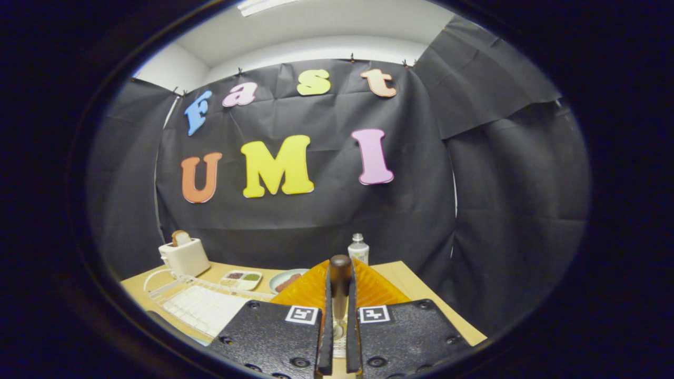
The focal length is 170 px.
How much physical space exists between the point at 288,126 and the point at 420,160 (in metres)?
0.709

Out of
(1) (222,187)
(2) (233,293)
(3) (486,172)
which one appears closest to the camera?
(2) (233,293)

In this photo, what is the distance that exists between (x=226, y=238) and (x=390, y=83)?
1409 mm

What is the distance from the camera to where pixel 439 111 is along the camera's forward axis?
0.724 meters

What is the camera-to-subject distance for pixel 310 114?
0.800 meters

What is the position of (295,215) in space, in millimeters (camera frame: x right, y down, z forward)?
(-217, 115, 763)

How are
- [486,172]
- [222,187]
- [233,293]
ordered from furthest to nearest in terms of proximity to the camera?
[222,187] → [486,172] → [233,293]

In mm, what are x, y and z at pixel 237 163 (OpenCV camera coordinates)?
(-537, -181, 743)

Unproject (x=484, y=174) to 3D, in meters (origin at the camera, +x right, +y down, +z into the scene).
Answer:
(0.611, -0.093, 0.526)

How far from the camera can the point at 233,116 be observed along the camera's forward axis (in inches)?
28.67

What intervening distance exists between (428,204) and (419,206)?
0.051m

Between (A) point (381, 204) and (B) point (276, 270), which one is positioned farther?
(A) point (381, 204)

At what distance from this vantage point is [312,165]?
0.788m

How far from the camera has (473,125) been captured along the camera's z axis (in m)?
0.513

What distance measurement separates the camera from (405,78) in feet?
2.577

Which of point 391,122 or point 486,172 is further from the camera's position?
point 391,122

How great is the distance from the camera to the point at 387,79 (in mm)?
809

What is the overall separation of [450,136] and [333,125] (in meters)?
0.625

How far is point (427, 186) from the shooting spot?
0.789m

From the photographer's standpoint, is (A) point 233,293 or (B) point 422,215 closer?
(A) point 233,293

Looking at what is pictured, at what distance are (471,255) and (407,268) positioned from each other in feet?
1.231

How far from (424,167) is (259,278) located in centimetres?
95.5

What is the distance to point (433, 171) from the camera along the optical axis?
30.73 inches
